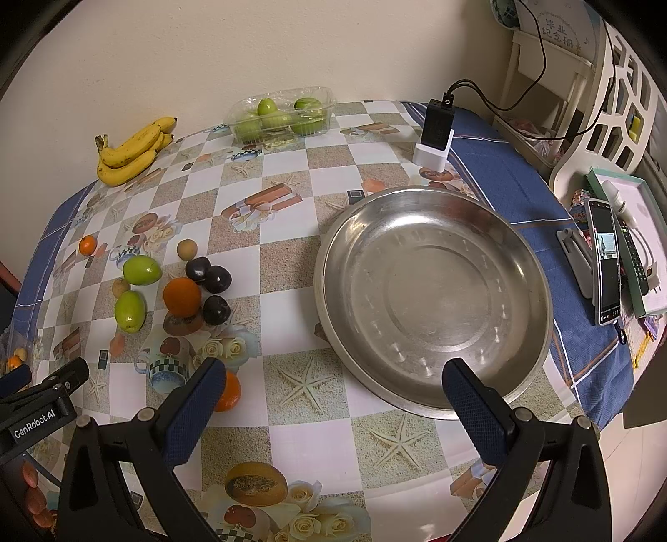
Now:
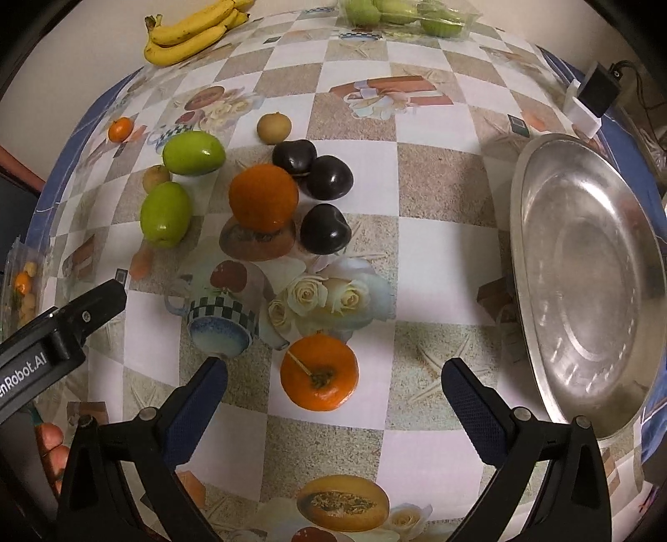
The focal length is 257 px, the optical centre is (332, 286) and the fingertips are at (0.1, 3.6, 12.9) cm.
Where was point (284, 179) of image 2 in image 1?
[191, 285]
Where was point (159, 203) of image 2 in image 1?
[125, 304]
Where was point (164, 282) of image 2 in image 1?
[133, 355]
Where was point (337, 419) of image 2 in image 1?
[238, 422]
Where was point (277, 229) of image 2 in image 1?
[192, 314]
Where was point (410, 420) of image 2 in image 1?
[284, 417]
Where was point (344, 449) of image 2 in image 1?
[246, 442]
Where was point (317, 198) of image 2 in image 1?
[211, 292]
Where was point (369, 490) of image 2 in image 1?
[270, 471]
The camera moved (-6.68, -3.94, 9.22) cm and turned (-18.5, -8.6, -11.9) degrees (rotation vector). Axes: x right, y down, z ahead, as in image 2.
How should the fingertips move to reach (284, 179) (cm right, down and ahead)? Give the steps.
Same point in image 1: (191, 285)
Lens distortion: too large to triangulate
Depth ≈ 12.8 cm
Right of the camera ≈ -2.6 cm
Down from the camera ≈ -5.8 cm
From the fingertips = (right, down, depth) - fingertips = (-2.6, -5.8, 12.8) - (0.1, 3.6, 12.9) = (-2.7, -9.4, -0.1) cm
Between the fingers? no
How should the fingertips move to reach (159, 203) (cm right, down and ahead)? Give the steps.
Same point in image 1: (125, 304)
Lens distortion: too large to triangulate
Depth ≈ 13.5 cm
Right of the camera ≈ -11.4 cm
Down from the camera ≈ -5.5 cm
From the fingertips = (right, down, depth) - fingertips = (-11.4, -5.5, 13.5) - (0.1, 3.6, 12.9) = (-11.5, -9.1, 0.6) cm
Between the fingers? no
